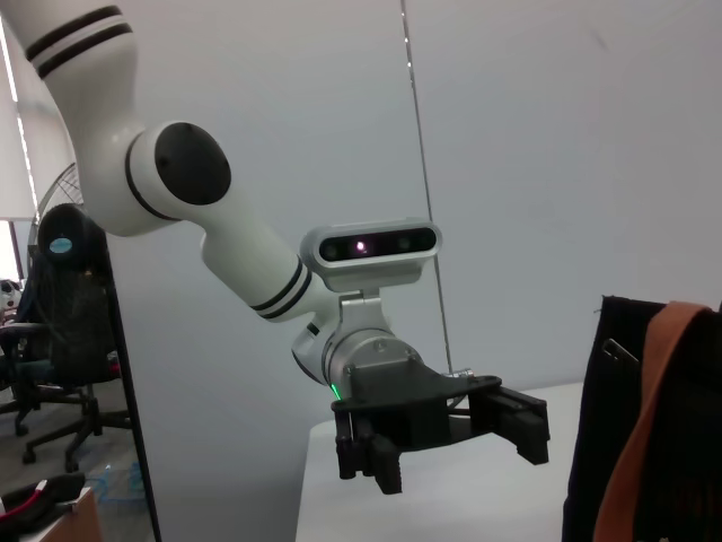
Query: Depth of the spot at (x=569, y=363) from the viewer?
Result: 86.5 centimetres
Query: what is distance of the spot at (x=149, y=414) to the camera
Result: 85.0 centimetres
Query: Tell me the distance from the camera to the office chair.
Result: 201.7 centimetres
